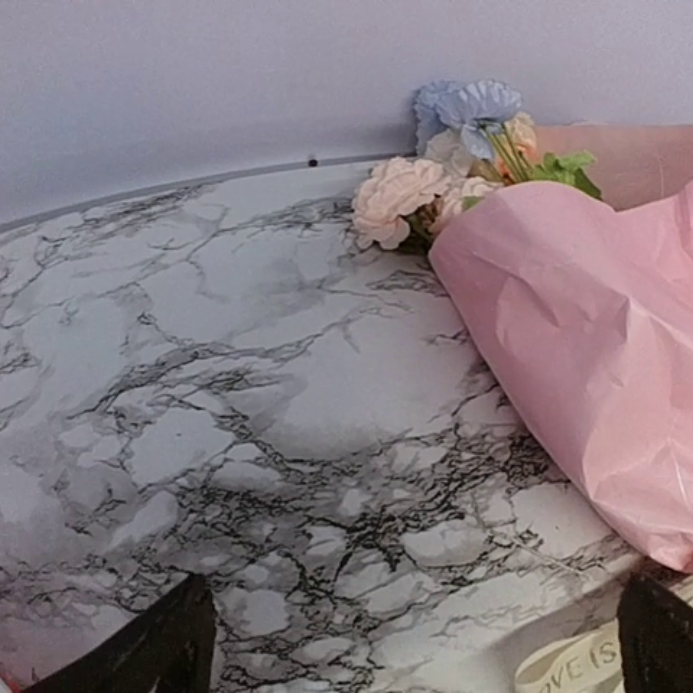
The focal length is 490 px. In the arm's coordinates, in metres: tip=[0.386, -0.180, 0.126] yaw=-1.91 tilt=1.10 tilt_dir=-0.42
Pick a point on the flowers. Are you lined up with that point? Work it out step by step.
Flowers: pixel (438, 173)
Where the gripper would land, going straight down: (376, 648)
Offset right in the picture ~ 0.028 m
Offset up in the picture ~ 0.274 m
Picture right, in the arm's axes = (cos(yaw), sin(yaw)) = (cos(-1.91), sin(-1.91)) = (-0.333, -0.943)
Picture up, in the arm's axes = (-sin(yaw), cos(yaw)) = (0.943, -0.333)
Move = offset right * picture right + offset up * picture up = 0.028 * (-0.333, -0.943) + 0.274 * (0.943, -0.333) = (0.249, -0.118) m
Target = tip + move = (0.386, -0.180) + (0.249, -0.118) = (0.635, -0.298) m
Distance to move = sqrt(0.249**2 + (-0.118)**2) = 0.276 m
Lined up (within 0.02 m)? 0.276 >= 0.02, so no
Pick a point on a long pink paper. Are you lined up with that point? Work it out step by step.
Long pink paper: pixel (633, 376)
Where the gripper would land, going straight down: (376, 648)
Offset right in the picture ~ 0.100 m
Offset up in the picture ~ 0.096 m
Picture right, in the arm's axes = (cos(yaw), sin(yaw)) = (cos(-1.91), sin(-1.91)) = (-0.333, -0.943)
Picture up, in the arm's axes = (-sin(yaw), cos(yaw)) = (0.943, -0.333)
Move = offset right * picture right + offset up * picture up = 0.100 * (-0.333, -0.943) + 0.096 * (0.943, -0.333) = (0.057, -0.126) m
Target = tip + move = (0.386, -0.180) + (0.057, -0.126) = (0.443, -0.306) m
Distance to move = sqrt(0.057**2 + (-0.126)**2) = 0.138 m
Lined up (within 0.02 m)? 0.138 >= 0.02, so no
